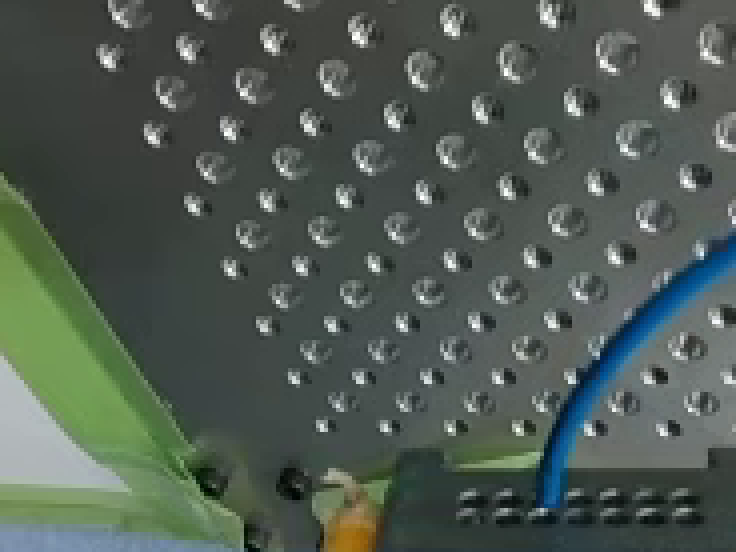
> From the camera, how far is the point at column 230, row 486?
Estimated at 15.5 in.
> Tell me how far into the scene the point at column 390, row 230 sits, measured from the camera.
It's about 11.3 in away.
> Depth to the point at column 330, row 114, please.
It's about 10.6 in away.
> camera-to-point at column 126, row 110 minus camera-to-point at column 606, row 58?
About 2.1 in further away.
> How far off is the point at column 298, row 126 from whoever took this picture?
Looks like 10.8 in.
> How far is the point at column 330, row 114 away from the point at column 298, row 126?
They're about 0.4 in apart.
> Please report the distance between the lens and the point at column 726, row 366.
About 11.1 in.
> What's the distance between the point at column 230, row 486 and the point at column 606, row 58?
They're about 8.3 in apart.
